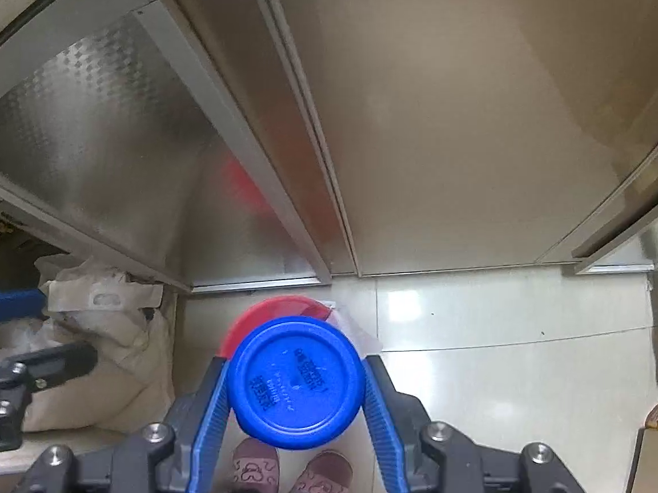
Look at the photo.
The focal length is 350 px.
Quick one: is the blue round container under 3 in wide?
yep

